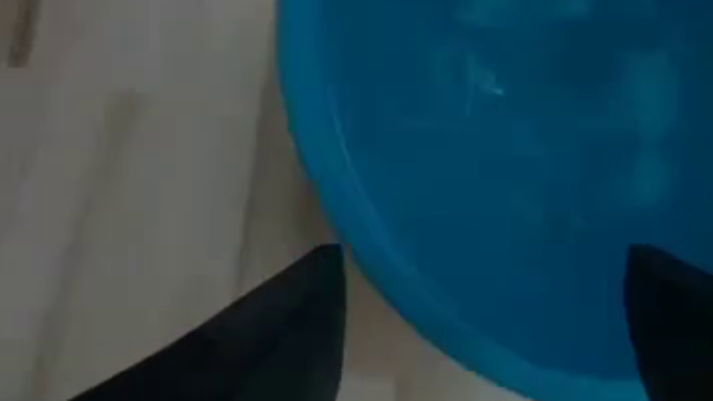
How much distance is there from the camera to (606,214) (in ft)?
0.616

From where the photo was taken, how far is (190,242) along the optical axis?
0.178 meters

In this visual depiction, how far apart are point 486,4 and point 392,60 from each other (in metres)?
0.037

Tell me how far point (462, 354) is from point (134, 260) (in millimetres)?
92

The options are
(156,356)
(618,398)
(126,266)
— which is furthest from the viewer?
(126,266)

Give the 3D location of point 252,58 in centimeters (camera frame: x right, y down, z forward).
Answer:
(-3.0, -4.2, 19.2)

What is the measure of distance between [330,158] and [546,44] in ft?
0.354

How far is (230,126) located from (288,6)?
0.206ft

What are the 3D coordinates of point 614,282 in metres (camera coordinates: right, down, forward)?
(0.070, 0.022, 0.172)

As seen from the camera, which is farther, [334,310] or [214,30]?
[214,30]

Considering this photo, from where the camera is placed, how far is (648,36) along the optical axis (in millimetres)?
192

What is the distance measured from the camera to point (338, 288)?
9.7cm

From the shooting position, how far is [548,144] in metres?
0.200

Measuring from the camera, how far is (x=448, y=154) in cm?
19.4

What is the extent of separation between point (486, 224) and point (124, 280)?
3.89 inches

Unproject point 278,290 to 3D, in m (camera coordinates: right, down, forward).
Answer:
(-0.010, 0.012, 0.087)

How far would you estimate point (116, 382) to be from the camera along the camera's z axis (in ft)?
0.218

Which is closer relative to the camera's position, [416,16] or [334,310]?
[334,310]

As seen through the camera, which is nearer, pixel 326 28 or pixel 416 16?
pixel 326 28

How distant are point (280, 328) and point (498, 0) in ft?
0.496

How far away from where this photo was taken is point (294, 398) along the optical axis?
80 millimetres

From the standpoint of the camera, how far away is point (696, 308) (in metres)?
0.078

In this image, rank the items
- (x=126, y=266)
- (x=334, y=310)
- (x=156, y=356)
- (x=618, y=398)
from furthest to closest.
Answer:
(x=126, y=266) → (x=618, y=398) → (x=334, y=310) → (x=156, y=356)
